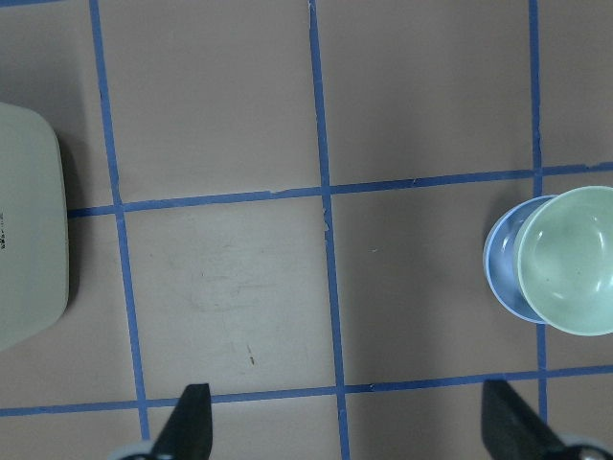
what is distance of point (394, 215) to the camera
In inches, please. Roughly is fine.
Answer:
The camera is 20 inches from point (394, 215).
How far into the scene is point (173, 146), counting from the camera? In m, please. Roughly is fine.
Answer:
Estimated at 0.51 meters.
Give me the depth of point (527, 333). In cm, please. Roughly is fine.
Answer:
Maybe 53 centimeters.
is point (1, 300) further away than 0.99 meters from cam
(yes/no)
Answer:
No
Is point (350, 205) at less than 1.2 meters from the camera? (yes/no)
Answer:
Yes
